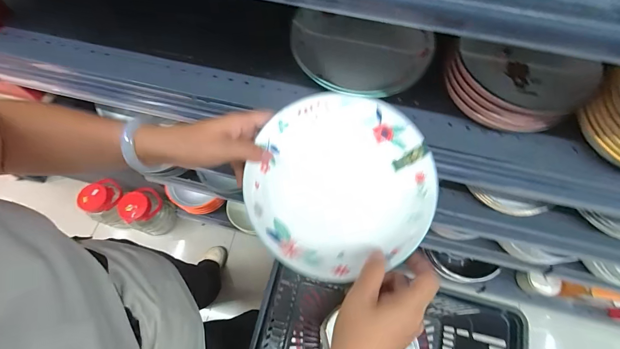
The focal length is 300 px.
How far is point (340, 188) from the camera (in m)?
0.309
